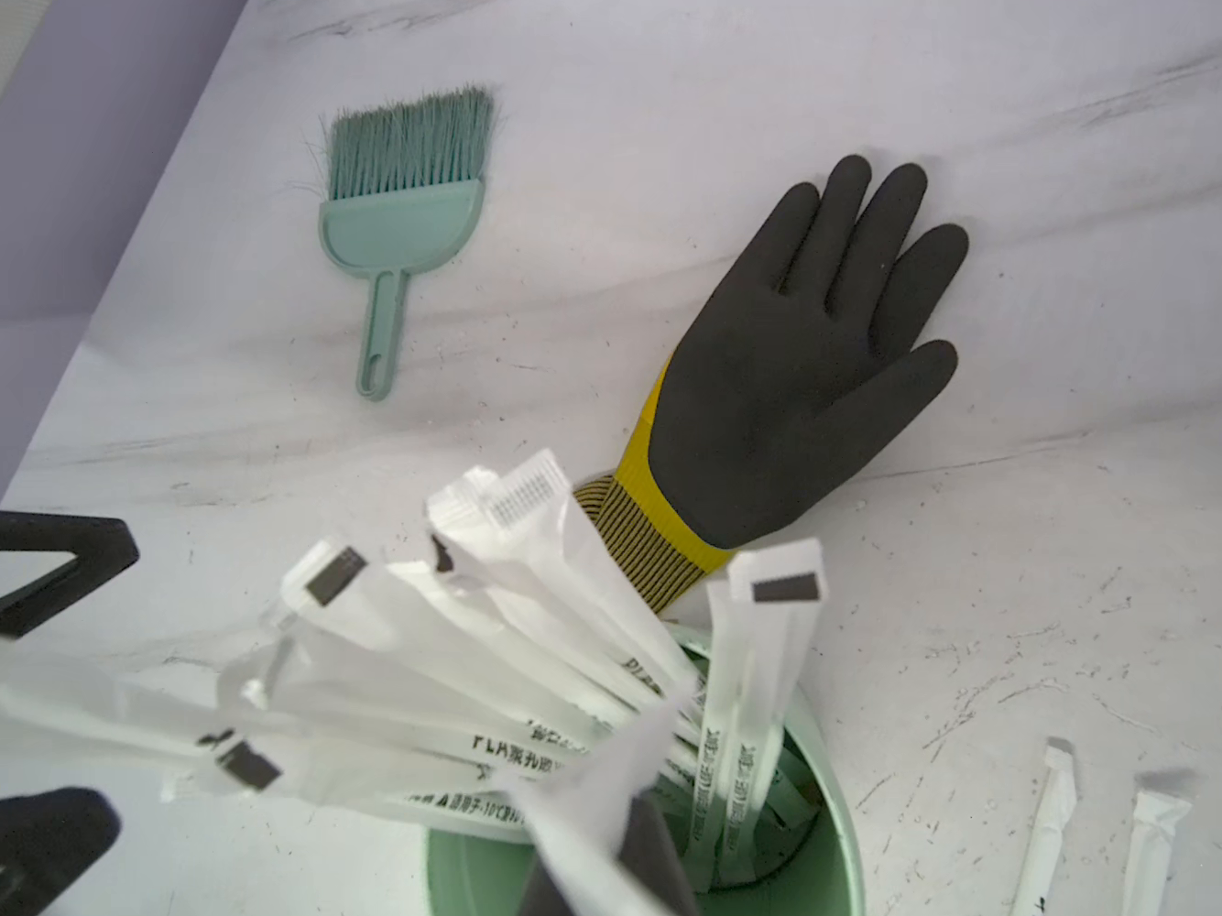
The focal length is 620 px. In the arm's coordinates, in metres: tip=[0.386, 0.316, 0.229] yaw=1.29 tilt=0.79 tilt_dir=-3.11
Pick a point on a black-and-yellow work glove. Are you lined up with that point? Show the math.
Black-and-yellow work glove: pixel (795, 380)
Going straight down, the gripper lands at: (732, 728)
Error right in the image ≈ 0.039 m
Error up in the image ≈ 0.147 m
Image right, in the arm's axes = (cos(yaw), sin(yaw)) = (cos(1.29), sin(1.29)) = (0.277, 0.961)
Image up, in the arm's axes = (-sin(yaw), cos(yaw)) = (-0.961, 0.277)
Move = error right * image right + error up * image up = 0.039 * (0.277, 0.961) + 0.147 * (-0.961, 0.277) = (-0.130, 0.078) m
Target = tip + move = (0.386, 0.316) + (-0.130, 0.078) = (0.256, 0.394) m
Length of the move = sqrt((-0.130)^2 + 0.078^2) = 0.152 m
Lined up (within 0.02 m)? 0.152 >= 0.02, so no
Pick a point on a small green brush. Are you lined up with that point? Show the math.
Small green brush: pixel (404, 151)
Going straight down, the gripper lands at: (732, 728)
Error right in the image ≈ -0.194 m
Error up in the image ≈ 0.330 m
Image right, in the arm's axes = (cos(yaw), sin(yaw)) = (cos(1.29), sin(1.29)) = (0.277, 0.961)
Image up, in the arm's axes = (-sin(yaw), cos(yaw)) = (-0.961, 0.277)
Move = error right * image right + error up * image up = -0.194 * (0.277, 0.961) + 0.330 * (-0.961, 0.277) = (-0.371, -0.095) m
Target = tip + move = (0.386, 0.316) + (-0.371, -0.095) = (0.015, 0.221) m
Length of the move = sqrt((-0.371)^2 + (-0.095)^2) = 0.383 m
Lined up (within 0.02 m)? 0.383 >= 0.02, so no
